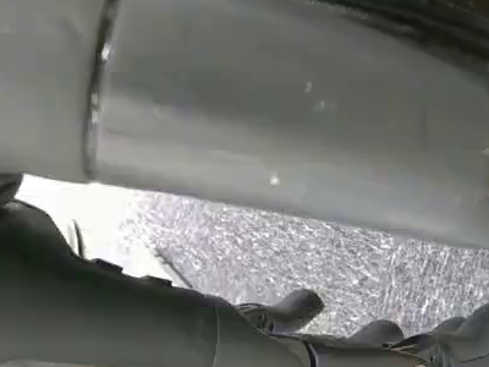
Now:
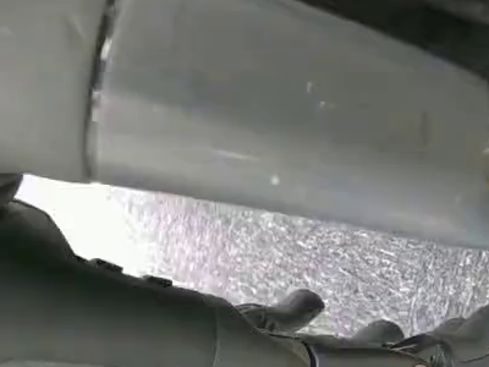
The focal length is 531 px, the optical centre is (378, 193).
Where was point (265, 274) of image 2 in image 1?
[251, 225]
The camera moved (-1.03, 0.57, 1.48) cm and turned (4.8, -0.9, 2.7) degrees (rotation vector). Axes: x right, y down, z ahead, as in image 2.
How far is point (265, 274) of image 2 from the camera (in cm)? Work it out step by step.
Same point in image 1: (251, 225)
Lens distortion: small
With the camera's turn undone = (251, 225) rotated by (-4.8, 0.9, -2.7) degrees = (261, 276)
Disparity in x = 261 - 265 = -4 px, too small to triangulate
Depth ~ 105.5 cm
